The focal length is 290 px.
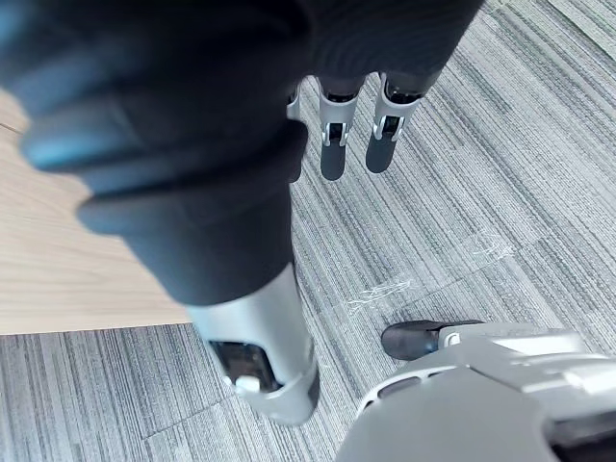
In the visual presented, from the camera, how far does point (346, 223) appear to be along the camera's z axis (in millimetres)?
623

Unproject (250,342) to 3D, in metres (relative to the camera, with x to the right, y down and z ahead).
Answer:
(-0.012, 0.025, 0.073)

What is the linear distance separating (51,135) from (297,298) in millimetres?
57

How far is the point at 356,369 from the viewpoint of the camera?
0.560 m

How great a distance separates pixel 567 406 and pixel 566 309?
504 mm

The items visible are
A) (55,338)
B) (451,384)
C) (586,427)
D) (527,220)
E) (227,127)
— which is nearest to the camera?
(227,127)

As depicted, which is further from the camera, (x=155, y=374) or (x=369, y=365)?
(x=155, y=374)

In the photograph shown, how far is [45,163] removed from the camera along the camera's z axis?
1.99 inches

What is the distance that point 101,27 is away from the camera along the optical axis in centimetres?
3.5

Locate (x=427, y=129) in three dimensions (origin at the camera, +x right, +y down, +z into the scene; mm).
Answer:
(270, -238, 612)

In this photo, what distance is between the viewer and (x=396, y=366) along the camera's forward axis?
0.540 meters

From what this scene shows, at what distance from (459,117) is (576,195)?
251mm

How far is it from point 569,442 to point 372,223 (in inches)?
20.42

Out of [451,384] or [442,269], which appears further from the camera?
[442,269]

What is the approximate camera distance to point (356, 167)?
643 mm

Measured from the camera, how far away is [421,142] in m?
0.611

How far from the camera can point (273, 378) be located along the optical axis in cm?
8.2

